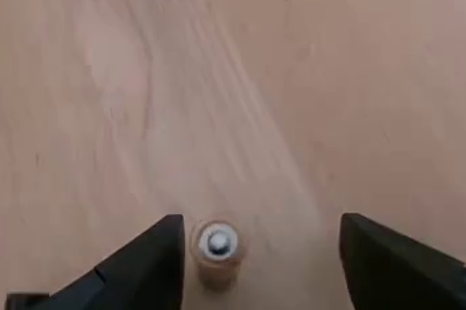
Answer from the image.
(1) In which lateral direction, left or right, does the small copper-and-dark battery at (217, 250) sit relative to the gripper?
A) right
B) left
Solution: B) left
